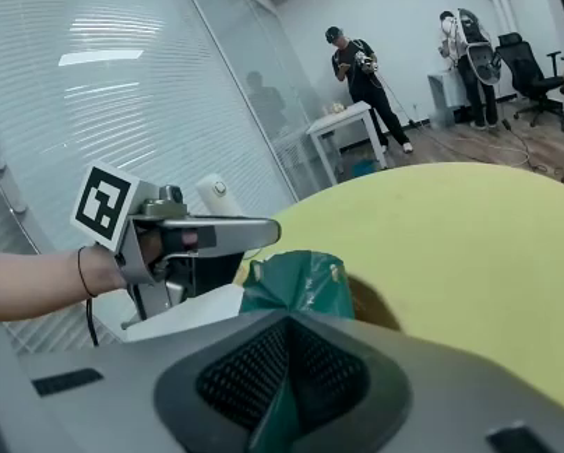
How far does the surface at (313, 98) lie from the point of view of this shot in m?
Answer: 2.43 metres
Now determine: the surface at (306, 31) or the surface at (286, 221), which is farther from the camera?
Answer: the surface at (306, 31)
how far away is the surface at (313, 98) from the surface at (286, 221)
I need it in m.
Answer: 2.52 metres
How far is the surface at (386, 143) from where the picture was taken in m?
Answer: 2.55 metres
